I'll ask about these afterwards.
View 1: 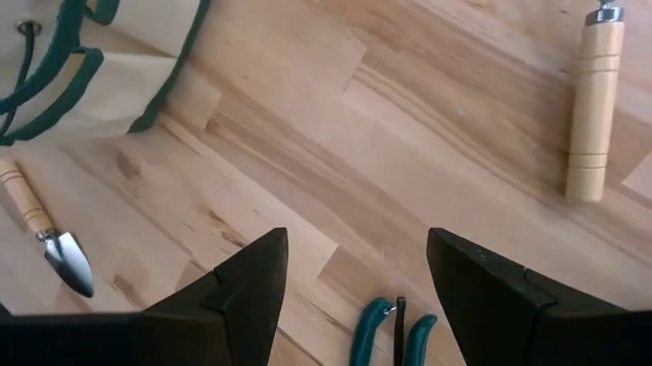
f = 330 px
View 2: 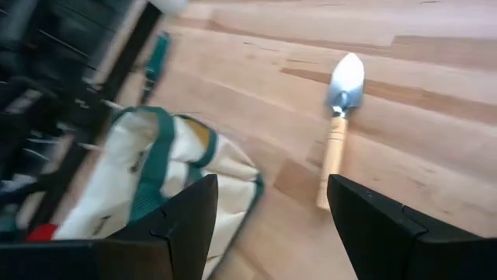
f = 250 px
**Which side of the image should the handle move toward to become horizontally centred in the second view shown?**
left

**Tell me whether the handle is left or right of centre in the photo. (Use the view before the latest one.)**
right

